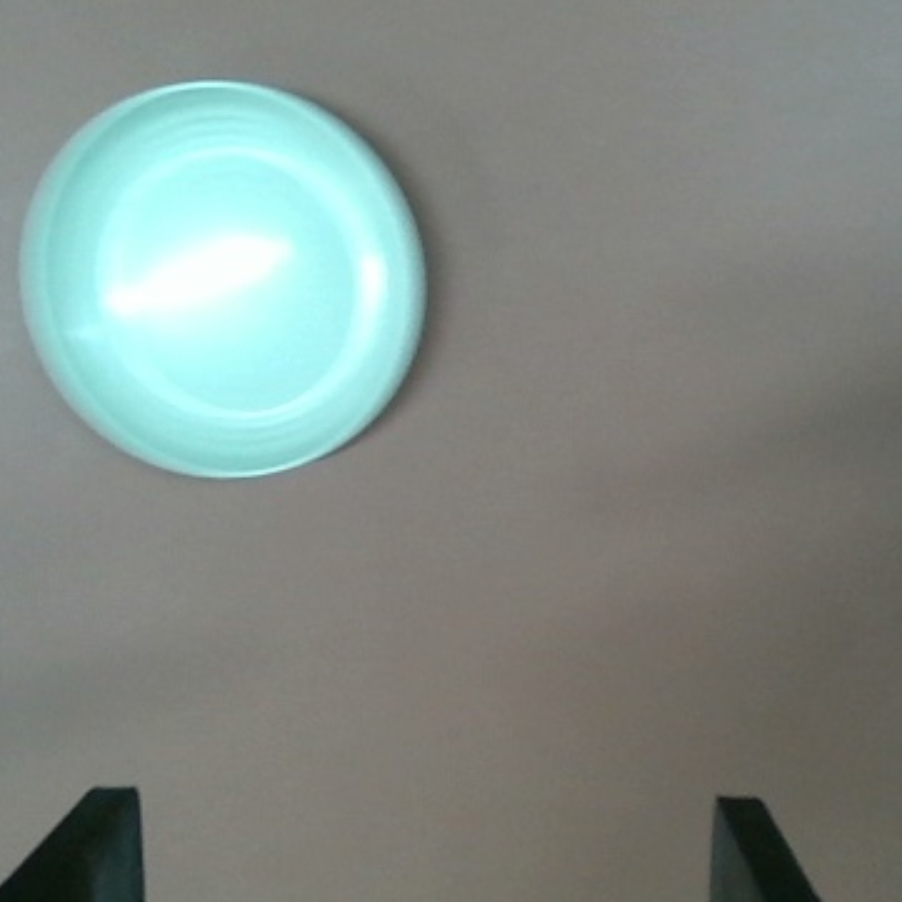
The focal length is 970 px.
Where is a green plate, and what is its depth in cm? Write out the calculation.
Location: (223, 281)
Endpoints: (23, 279), (423, 279)
Span in pixels = 423 − 23 = 400 px
Real span ≈ 20.4 cm
Depth = focal length × real span ÷ span in pixels = 970 × 20.4 ÷ 400 = 49.5 cm
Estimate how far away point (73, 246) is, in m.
0.502
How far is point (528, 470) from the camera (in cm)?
54.0
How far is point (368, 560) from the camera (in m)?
0.551
